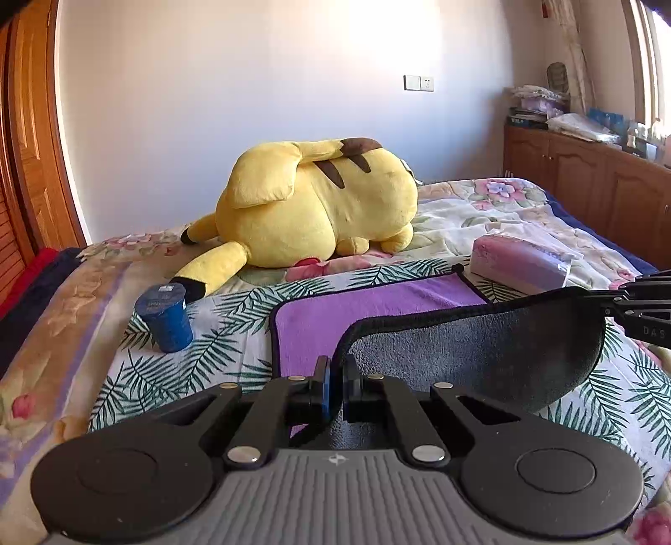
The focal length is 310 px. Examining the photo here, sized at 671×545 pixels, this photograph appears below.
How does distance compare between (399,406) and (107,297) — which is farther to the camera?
(107,297)

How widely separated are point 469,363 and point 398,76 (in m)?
1.638

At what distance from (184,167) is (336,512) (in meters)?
1.647

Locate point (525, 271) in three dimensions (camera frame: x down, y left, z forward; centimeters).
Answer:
(-2.7, -27.1, 39.6)

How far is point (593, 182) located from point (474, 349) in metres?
1.487

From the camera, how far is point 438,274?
1.504 ft

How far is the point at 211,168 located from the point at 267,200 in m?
1.145

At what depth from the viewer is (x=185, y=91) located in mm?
1144

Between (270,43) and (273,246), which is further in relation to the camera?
(270,43)

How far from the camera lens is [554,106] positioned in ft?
3.945

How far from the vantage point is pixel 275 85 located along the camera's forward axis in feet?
4.078

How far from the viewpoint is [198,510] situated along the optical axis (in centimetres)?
4.0

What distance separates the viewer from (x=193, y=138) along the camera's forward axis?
1.284m

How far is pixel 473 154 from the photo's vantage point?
160.4 centimetres

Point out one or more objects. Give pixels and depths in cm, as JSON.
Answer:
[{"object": "small cylindrical tub", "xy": [165, 317], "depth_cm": 31.9}, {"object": "black-edged terry towel", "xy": [377, 307], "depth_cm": 40.0}, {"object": "plush toy", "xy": [318, 205], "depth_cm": 53.5}]

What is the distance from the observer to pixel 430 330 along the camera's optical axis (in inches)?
6.50

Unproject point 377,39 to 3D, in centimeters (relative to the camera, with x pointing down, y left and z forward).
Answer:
(-126.8, -19.4, 119.2)

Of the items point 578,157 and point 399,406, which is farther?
point 578,157
